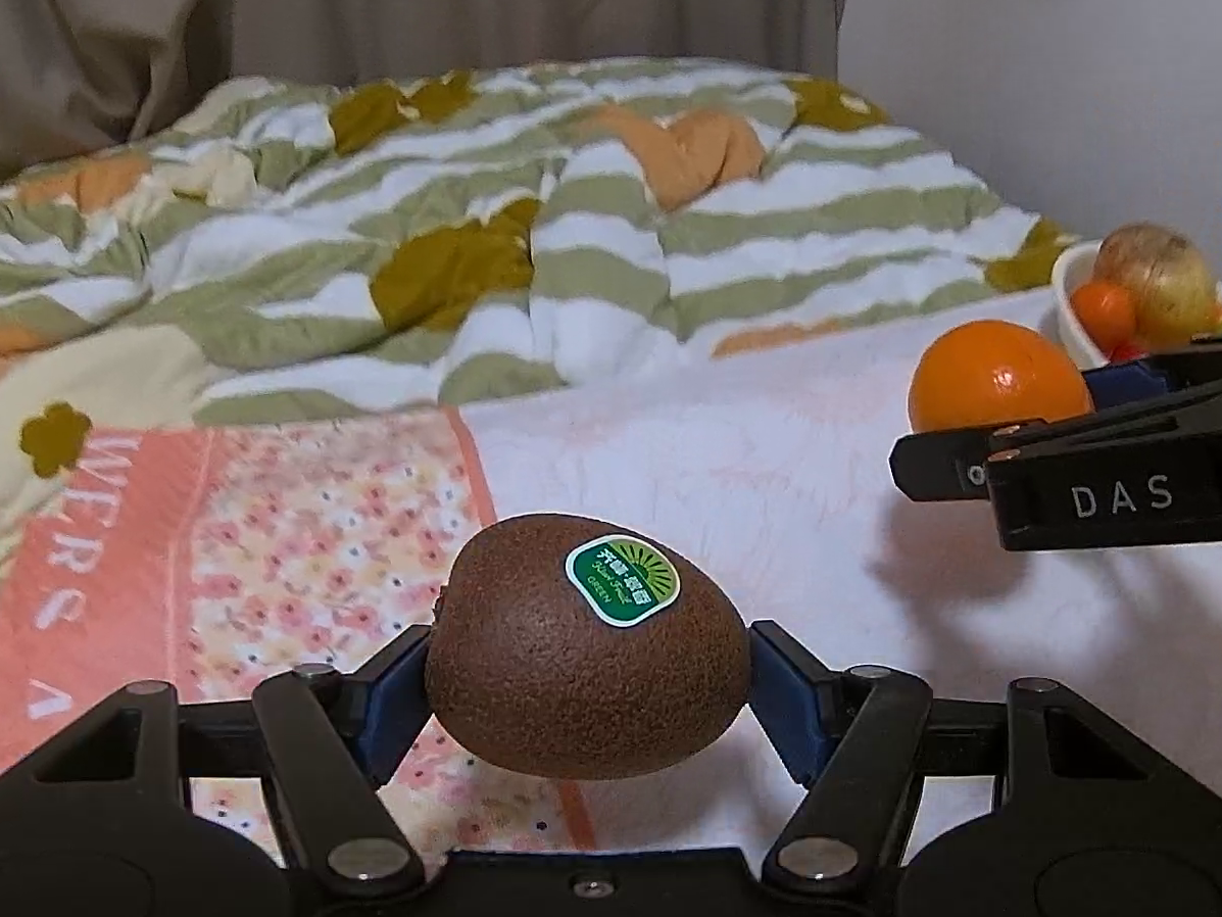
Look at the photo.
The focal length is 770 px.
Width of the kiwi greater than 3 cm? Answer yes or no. yes
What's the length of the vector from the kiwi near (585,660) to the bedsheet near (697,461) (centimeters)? roughly 16.4 cm
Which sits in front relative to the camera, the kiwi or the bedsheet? the kiwi
